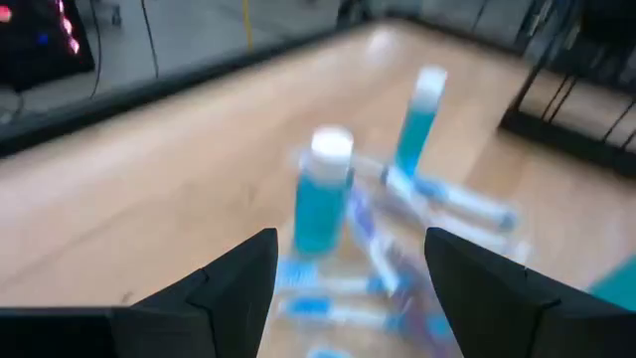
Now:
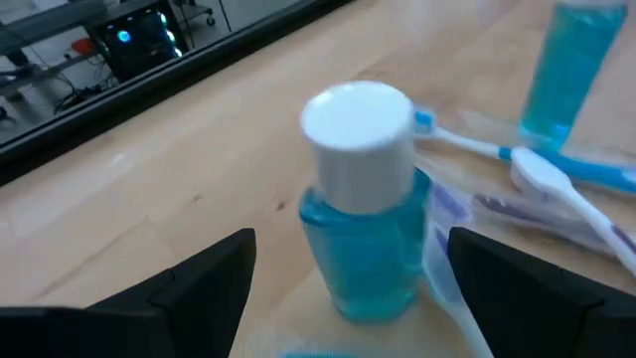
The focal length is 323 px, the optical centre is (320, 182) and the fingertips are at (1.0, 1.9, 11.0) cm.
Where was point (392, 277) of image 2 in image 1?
[330, 227]
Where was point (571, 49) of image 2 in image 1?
[415, 125]
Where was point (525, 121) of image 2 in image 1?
[397, 153]
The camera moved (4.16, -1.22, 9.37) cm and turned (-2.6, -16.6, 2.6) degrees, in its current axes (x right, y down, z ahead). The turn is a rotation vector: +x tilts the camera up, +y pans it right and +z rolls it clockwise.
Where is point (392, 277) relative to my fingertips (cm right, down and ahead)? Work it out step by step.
In image 1: (330, 227)
Lens distortion: small
Corrected for the turn = (330, 227) rotated by (2.6, 16.6, -2.6) degrees = (429, 211)
Disparity in y = 211 − 277 = -66 px
Pixels from centre = 211 − 182 = 29 px
Depth = (focal length × move down − pixels from centre × move ahead) / disparity = (323 × (-1.22) − 29 × 9.37) / (-66) = (-394.06 − 271.73) / (-66) = -665.79 / (-66) = 10.1 cm
Right of the camera = (x − centre x) × depth / focal length = (392 − 320) × 10.1 / 323 = 2.3 cm
Down from the camera = (y − centre y) × depth / focal length = (277 − 182) × 10.1 / 323 = 3.0 cm
Offset = (right, down, depth) − fingertips = (2.3, 3.0, 10.1) − (1.0, 1.9, 11.0) = (1.3, 1.1, -0.9) cm
Between the fingers? yes
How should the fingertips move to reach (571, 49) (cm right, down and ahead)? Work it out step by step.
In image 1: (415, 125)
Lens distortion: too large to triangulate
Depth by eye ≈ 13.3 cm
Right of the camera ≈ 10.5 cm
Down from the camera ≈ -5.6 cm
Offset = (right, down, depth) − fingertips = (10.5, -5.6, 13.3) − (1.0, 1.9, 11.0) = (9.5, -7.5, 2.3) cm
Between the fingers? no
